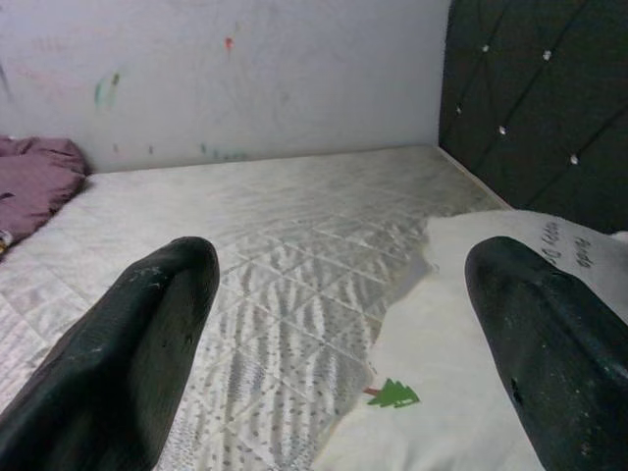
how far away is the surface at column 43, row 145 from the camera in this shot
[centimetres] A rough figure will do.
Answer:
about 128 centimetres
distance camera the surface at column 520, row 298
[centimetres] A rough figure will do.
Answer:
about 8 centimetres
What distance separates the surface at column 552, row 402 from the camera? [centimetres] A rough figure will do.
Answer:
about 7 centimetres
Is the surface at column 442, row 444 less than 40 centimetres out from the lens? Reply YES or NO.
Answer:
YES
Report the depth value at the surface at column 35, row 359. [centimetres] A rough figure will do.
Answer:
about 63 centimetres
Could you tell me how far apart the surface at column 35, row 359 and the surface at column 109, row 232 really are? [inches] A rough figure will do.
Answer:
about 16 inches
